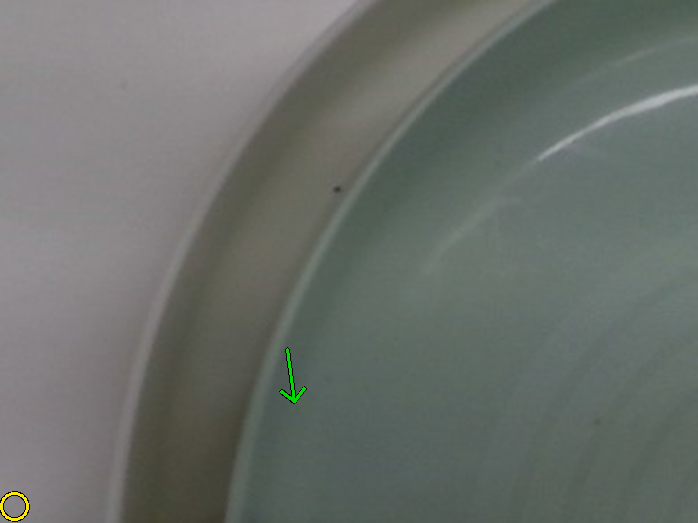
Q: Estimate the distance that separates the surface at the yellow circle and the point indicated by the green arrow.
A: approx. 0.041 m
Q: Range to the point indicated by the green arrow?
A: approx. 0.136 m
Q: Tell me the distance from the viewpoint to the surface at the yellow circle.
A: approx. 0.136 m
